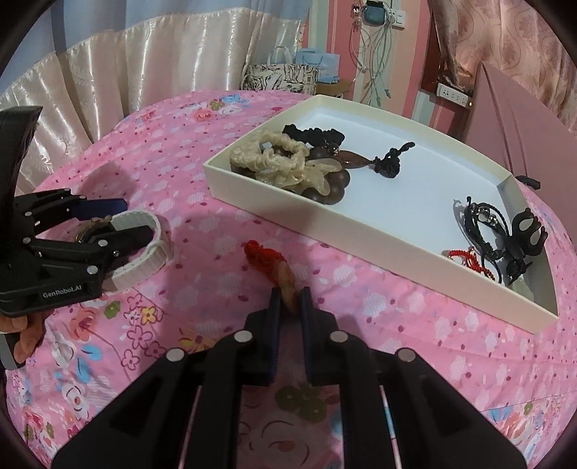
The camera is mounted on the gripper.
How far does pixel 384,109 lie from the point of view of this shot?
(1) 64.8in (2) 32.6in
2
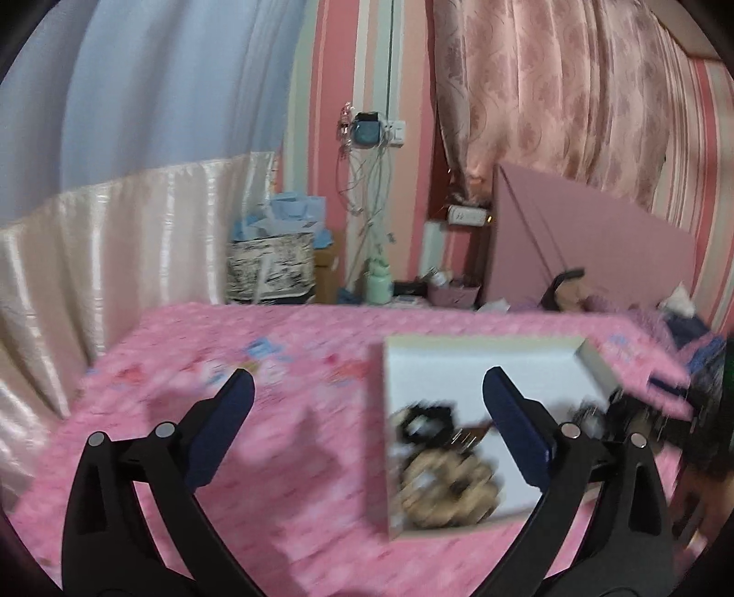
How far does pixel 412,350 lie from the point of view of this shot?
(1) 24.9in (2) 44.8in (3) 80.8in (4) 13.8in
4
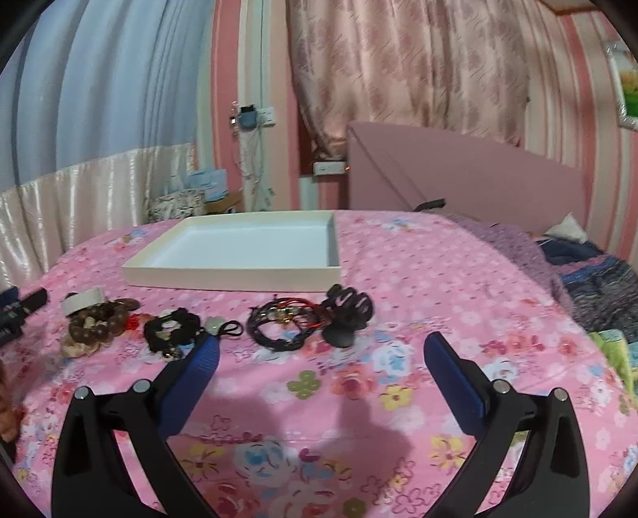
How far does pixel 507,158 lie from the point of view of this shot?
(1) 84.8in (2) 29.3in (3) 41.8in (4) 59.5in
3
